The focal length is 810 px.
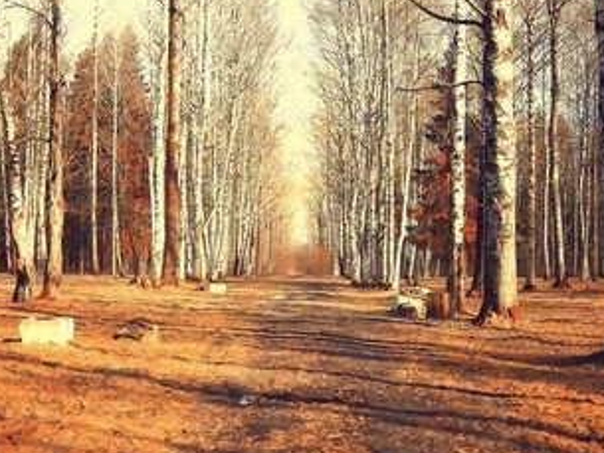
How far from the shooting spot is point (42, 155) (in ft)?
110

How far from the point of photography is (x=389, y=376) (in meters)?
8.89

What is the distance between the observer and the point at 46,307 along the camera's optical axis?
1473cm

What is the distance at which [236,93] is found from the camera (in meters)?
36.0

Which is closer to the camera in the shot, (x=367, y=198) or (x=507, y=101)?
(x=507, y=101)

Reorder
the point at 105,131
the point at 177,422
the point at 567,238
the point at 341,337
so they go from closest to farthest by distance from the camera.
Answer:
the point at 177,422 < the point at 341,337 < the point at 105,131 < the point at 567,238

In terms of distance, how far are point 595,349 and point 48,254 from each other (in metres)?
10.2

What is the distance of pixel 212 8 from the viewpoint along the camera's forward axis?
31.2 m

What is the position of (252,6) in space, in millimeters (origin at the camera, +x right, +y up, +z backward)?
(-2162, 9581, -34853)

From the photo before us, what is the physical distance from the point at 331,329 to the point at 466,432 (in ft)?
23.6

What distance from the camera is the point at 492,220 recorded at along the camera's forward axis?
1365 cm

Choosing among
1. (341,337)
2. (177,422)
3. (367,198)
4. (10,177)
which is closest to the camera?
(177,422)

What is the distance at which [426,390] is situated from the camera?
8089 mm

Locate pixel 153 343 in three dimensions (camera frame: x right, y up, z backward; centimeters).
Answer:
(-202, -158, -1096)

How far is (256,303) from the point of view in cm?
2023

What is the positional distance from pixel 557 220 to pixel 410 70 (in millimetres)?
7885

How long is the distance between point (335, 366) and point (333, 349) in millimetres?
1488

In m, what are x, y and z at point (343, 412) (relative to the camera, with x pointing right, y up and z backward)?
(0.35, -1.60, -7.15)

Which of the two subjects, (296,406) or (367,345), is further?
(367,345)

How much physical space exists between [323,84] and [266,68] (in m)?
3.19

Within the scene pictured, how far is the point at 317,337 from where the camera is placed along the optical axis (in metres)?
12.3

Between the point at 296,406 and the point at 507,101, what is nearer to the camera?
the point at 296,406

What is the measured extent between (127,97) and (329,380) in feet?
149
